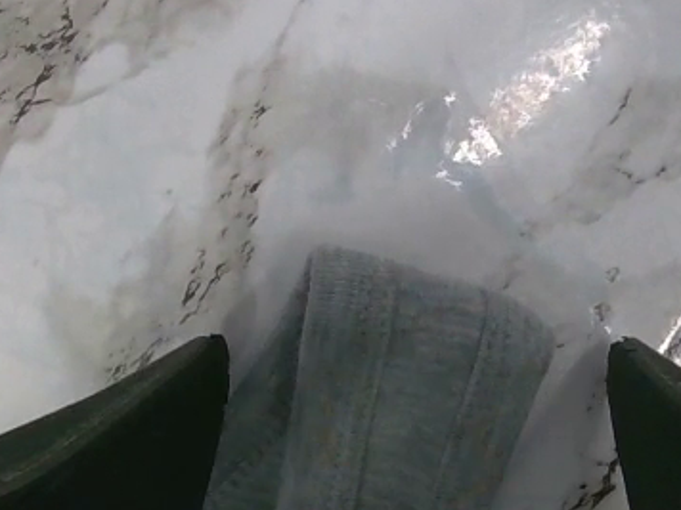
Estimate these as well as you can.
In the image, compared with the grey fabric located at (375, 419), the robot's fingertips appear higher.
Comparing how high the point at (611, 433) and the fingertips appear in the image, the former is lower.
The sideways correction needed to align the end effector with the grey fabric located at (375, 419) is 8 millimeters to the left.
